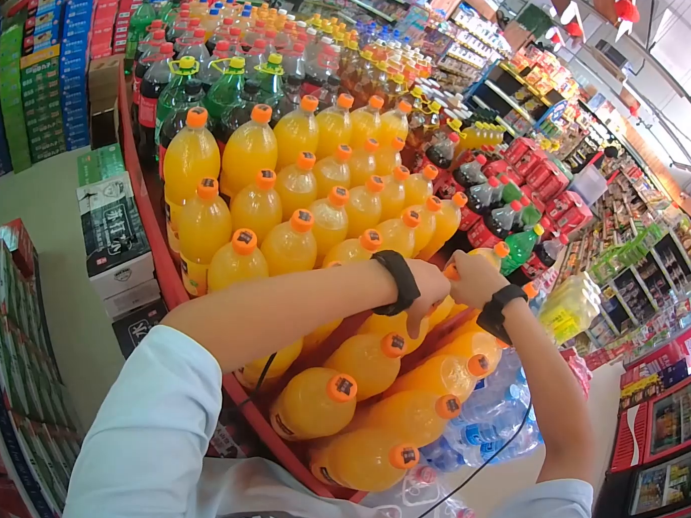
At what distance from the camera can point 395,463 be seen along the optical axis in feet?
0.853

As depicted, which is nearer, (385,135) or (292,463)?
(292,463)

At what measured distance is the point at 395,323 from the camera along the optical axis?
1.451 ft

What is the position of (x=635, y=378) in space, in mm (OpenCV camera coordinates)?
(3222, 1428, 2125)

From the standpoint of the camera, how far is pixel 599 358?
6.222ft

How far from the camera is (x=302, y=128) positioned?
0.517 meters

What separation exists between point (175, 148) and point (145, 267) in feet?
1.423

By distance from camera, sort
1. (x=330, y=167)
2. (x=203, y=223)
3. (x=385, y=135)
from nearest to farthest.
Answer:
1. (x=203, y=223)
2. (x=330, y=167)
3. (x=385, y=135)

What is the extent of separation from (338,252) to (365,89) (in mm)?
749

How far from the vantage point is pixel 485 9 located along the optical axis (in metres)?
5.669

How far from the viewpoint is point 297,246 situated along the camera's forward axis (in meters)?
0.428

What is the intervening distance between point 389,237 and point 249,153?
0.276m

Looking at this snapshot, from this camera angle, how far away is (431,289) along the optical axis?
0.346 meters

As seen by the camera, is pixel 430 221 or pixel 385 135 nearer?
pixel 430 221

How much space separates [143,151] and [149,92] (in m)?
0.170

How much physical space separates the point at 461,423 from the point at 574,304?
423mm

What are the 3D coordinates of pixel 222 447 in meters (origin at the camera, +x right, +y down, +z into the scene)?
(-0.326, 0.467, 0.625)

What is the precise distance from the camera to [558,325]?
25.92 inches

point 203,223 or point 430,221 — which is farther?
point 430,221

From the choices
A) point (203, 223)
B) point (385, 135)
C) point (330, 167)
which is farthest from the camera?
point (385, 135)

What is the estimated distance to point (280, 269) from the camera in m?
0.432

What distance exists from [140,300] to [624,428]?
373.8 centimetres

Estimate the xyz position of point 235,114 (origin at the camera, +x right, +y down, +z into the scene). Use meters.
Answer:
(-0.210, -0.260, 0.497)
